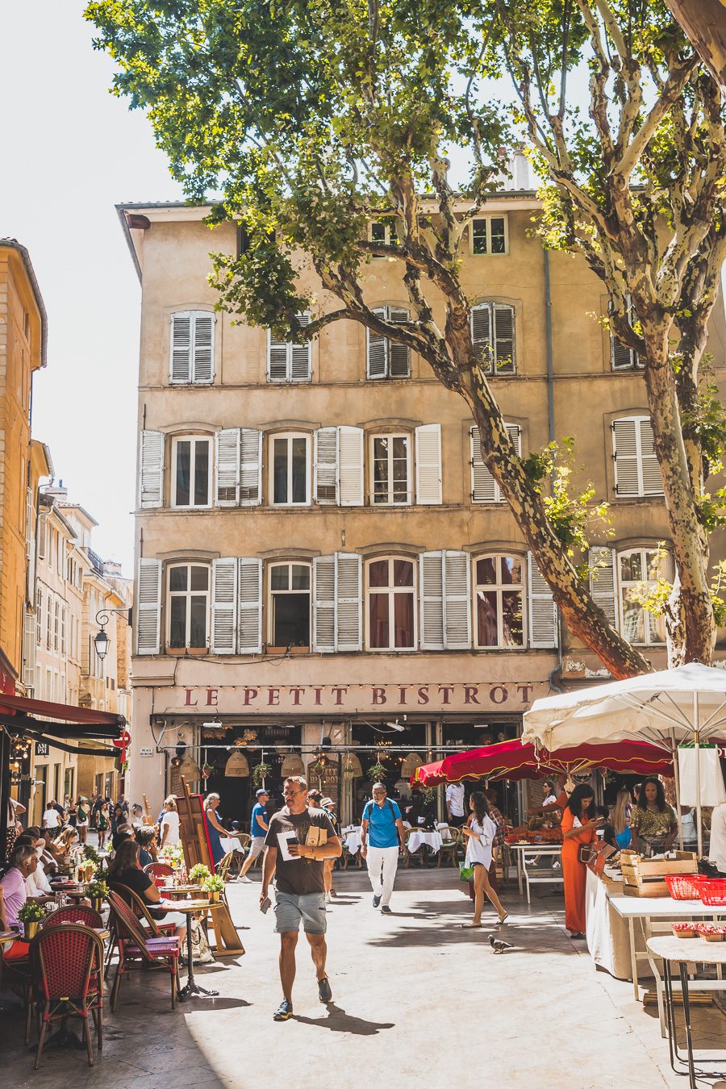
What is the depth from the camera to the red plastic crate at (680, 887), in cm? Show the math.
Edges: (664, 878), (701, 878)
Actual size across the line of sight ≈ 25.6 cm
Apparent size = 701 − 664 = 37 px
Focal length ≈ 1170 px
Distance = focal length × actual size / apparent size = 1170 × 25.6 / 37 = 809.5 cm
